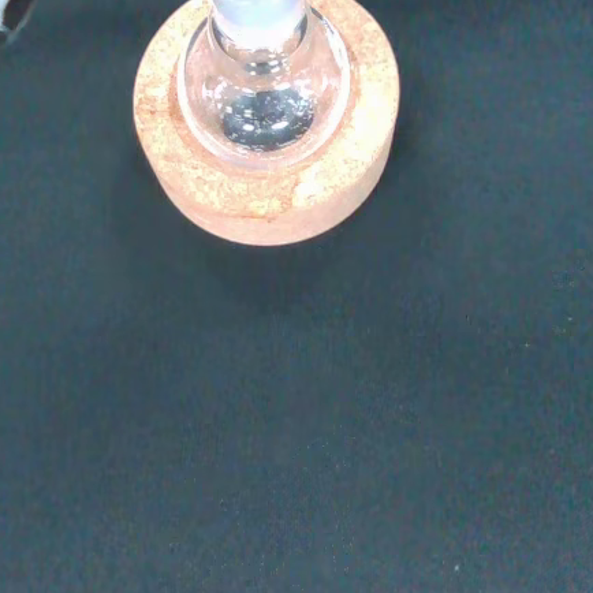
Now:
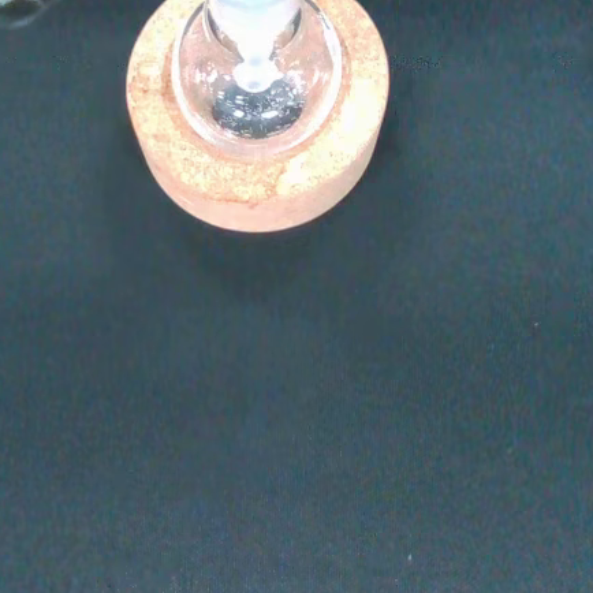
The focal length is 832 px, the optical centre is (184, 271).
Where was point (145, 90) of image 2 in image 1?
[152, 112]
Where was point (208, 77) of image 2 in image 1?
[215, 93]
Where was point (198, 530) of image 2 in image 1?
[238, 553]
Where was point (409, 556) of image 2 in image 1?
[455, 567]
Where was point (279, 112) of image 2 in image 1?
[289, 123]
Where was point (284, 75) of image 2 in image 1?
[292, 85]
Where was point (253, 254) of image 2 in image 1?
[273, 268]
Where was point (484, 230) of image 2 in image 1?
[508, 226]
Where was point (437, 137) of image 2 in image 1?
[453, 135]
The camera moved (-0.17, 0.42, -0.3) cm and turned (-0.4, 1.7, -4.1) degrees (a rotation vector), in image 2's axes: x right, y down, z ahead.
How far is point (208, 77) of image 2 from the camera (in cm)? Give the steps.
Match in image 1: (215, 93)
Lens distortion: small
With the camera's turn undone = (215, 93) rotated by (0.4, -1.7, 4.1) degrees = (203, 89)
Shift in y = 89 - 77 = 12 px
Pixels from centre = 89 - 271 = -182 px
Depth = (focal length * move down - pixels from centre * move ahead) / shift = (832 * 0.42 - (-182) * (-0.3)) / 12 = (349.44 - 54.6) / 12 = 294.84 / 12 = 24.6 cm
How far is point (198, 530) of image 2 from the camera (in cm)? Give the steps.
Match in image 1: (238, 553)
Lens distortion: small
With the camera's turn undone = (238, 553) rotated by (0.4, -1.7, 4.1) degrees = (193, 548)
Shift in y = 548 - 530 = 18 px
Pixels from centre = 548 - 271 = 277 px
Depth = (focal length * move down - pixels from centre * move ahead) / shift = (832 * 0.42 - 277 * (-0.3)) / 18 = (349.44 - (-83.1)) / 18 = 432.54 / 18 = 24.0 cm
